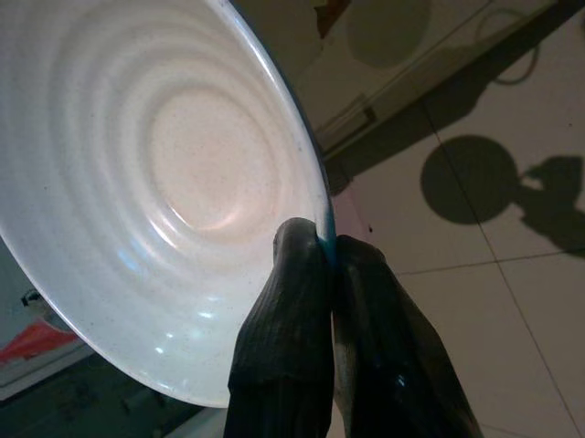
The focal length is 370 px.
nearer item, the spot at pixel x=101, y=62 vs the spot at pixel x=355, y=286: the spot at pixel x=355, y=286
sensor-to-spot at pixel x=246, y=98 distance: 123 millimetres
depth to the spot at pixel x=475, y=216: 922 millimetres
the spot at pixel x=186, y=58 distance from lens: 127 millimetres
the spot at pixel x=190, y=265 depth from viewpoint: 174 millimetres
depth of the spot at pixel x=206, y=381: 149 millimetres
